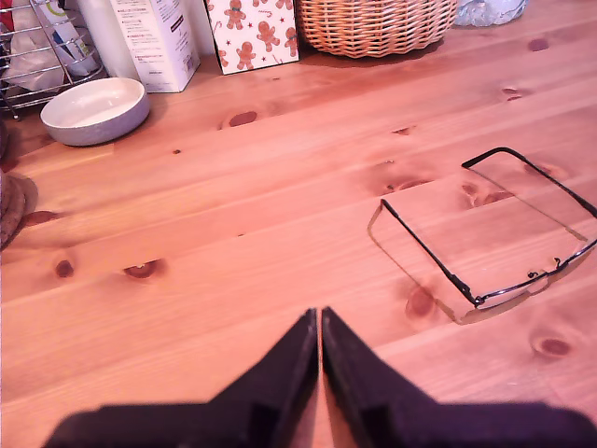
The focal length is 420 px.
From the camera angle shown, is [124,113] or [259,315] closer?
[259,315]

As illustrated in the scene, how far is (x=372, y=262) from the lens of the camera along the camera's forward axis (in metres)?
0.30

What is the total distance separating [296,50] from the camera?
50.8 cm

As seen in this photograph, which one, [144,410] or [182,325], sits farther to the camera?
[182,325]

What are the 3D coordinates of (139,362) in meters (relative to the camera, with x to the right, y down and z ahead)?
(-0.108, 0.087, 0.277)

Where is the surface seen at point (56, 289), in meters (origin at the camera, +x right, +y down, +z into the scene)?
(-0.195, 0.048, 0.333)

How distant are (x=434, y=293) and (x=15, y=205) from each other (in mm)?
364

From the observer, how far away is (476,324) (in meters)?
0.26

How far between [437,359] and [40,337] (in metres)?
0.27

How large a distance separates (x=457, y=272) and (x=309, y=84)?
0.29 metres

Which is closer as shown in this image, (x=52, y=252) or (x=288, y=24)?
(x=52, y=252)

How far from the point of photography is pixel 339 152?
386 millimetres

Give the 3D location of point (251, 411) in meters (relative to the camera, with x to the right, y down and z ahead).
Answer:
(-0.007, 0.025, 0.058)

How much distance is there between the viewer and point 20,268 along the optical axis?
0.35 m

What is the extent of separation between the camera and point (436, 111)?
1.317ft

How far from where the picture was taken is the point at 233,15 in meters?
0.48

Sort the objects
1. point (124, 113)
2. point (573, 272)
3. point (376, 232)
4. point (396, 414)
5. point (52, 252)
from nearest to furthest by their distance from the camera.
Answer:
point (396, 414) → point (573, 272) → point (376, 232) → point (52, 252) → point (124, 113)

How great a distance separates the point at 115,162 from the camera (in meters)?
0.43

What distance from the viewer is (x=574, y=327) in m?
0.24

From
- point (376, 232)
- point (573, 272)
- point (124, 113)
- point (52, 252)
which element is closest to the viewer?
point (573, 272)

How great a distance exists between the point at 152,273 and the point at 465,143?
0.920 feet

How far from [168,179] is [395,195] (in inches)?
8.37

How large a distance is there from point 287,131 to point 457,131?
0.16 meters
